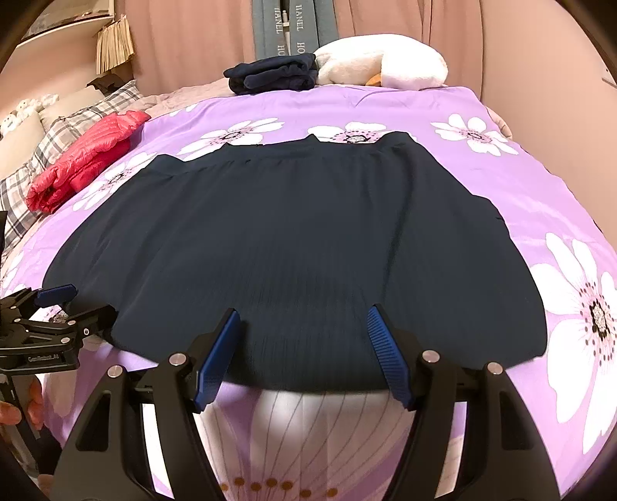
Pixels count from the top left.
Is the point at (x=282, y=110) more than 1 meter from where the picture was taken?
Nope

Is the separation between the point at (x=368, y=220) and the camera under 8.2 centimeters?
Nope

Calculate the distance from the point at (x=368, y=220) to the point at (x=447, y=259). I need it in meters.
0.069 meters

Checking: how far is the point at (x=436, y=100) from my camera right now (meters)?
0.524 meters

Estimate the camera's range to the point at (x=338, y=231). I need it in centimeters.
17.8 centimeters

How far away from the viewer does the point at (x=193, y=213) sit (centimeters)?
22.0 centimeters

